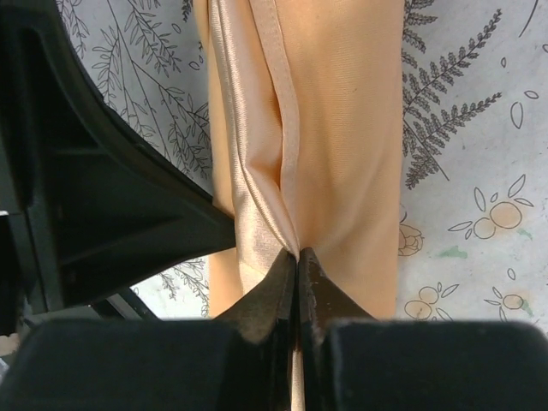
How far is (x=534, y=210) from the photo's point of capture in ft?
0.470

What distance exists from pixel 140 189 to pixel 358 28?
0.310 feet

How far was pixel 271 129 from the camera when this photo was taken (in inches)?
5.23

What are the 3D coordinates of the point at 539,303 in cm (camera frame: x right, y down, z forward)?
(11.9, 4.4, 15.6)

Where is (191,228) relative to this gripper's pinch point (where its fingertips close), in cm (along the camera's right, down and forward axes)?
(-4.5, -1.0, 1.1)

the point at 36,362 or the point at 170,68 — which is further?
the point at 170,68

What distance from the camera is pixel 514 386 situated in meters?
0.028

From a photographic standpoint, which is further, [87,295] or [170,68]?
[170,68]

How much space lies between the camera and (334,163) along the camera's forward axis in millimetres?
136

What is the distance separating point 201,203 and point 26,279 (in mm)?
65

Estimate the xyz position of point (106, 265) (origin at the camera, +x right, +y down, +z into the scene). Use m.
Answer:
(-0.066, 0.023, 0.150)

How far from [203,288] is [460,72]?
0.168m

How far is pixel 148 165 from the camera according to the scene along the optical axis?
13.2 centimetres

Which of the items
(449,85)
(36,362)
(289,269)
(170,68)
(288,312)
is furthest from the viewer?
(170,68)

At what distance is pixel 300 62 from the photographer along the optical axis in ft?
0.427

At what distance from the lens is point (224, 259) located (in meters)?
0.183

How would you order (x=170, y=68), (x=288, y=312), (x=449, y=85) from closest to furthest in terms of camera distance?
1. (x=288, y=312)
2. (x=449, y=85)
3. (x=170, y=68)

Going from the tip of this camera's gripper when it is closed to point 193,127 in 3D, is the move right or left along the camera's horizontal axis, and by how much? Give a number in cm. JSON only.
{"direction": "left", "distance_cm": 4.8}

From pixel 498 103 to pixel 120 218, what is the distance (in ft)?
0.488

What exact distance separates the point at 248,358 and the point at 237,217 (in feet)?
0.345

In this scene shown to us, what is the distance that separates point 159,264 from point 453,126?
0.438 feet

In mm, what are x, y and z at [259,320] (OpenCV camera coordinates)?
(-3, 24, 77)

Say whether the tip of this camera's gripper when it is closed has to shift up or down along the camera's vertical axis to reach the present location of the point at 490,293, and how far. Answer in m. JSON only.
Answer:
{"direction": "down", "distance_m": 0.020}

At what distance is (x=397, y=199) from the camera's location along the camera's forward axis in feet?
0.498

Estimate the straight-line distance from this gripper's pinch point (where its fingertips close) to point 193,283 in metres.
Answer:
0.091

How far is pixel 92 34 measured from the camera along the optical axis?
17.9 cm
